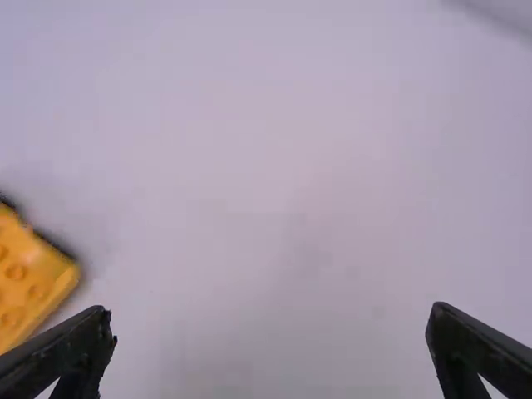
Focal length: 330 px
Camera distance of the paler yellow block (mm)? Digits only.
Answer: 168
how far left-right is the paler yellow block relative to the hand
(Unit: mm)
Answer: left by 119
